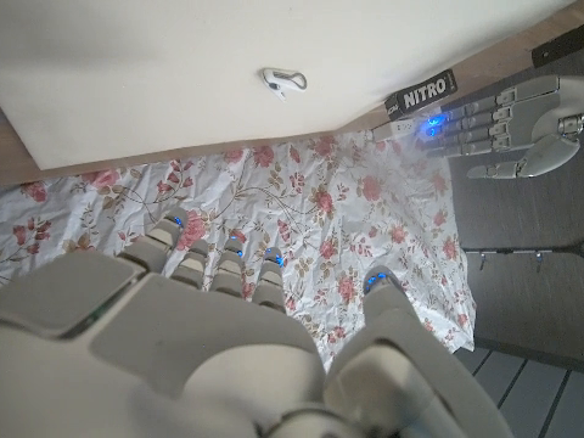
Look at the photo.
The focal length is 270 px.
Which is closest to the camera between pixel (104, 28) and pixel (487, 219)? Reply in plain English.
In the comparison between pixel (104, 28) and pixel (487, 219), the closer to the camera is pixel (104, 28).
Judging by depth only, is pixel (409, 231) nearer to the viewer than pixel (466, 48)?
No.
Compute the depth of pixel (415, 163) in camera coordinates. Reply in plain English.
Pixel (415, 163) sits 42.3 inches from the camera.
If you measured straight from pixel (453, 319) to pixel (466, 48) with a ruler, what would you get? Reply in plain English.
Going straight from pixel (453, 319) to pixel (466, 48) covers 36.6 inches.
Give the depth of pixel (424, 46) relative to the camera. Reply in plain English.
From the lens, pixel (424, 46) is about 15.1 inches away.
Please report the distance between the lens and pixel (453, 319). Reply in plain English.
The distance from the camera to pixel (453, 319) comes out to 42.3 inches.
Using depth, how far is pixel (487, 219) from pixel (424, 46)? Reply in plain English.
The segment joining pixel (487, 219) and pixel (424, 46) has a length of 79.2 inches.
